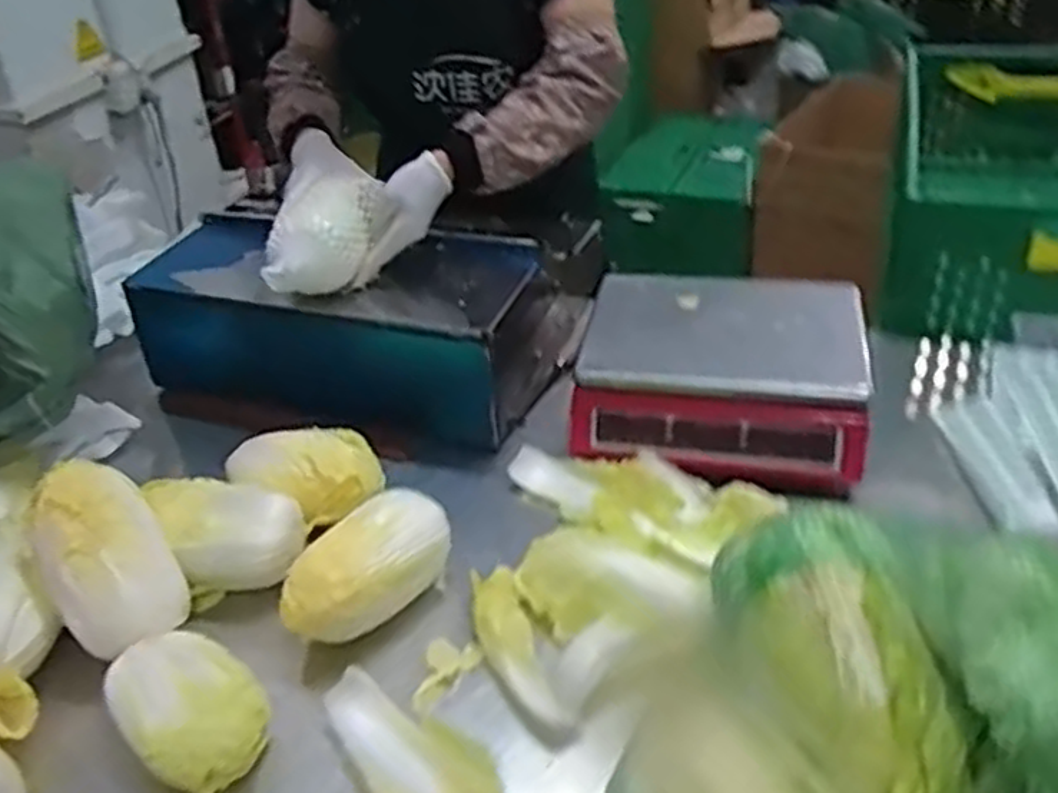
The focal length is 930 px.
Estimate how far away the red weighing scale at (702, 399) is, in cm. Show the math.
Edges: (572, 388), (873, 388)
True size: about 32.9 cm
Apparent size = 873 - 572 = 301 px
Depth = focal length * true size / apparent size = 930 * 32.9 / 301 = 101.7 cm
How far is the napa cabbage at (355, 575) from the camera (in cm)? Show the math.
Edges: (285, 626), (444, 508)
True size: about 18.1 cm
Apparent size = sqrt((444 - 285)^2 + (626 - 508)^2) = 198 px
Depth = focal length * true size / apparent size = 930 * 18.1 / 198 = 85.0 cm
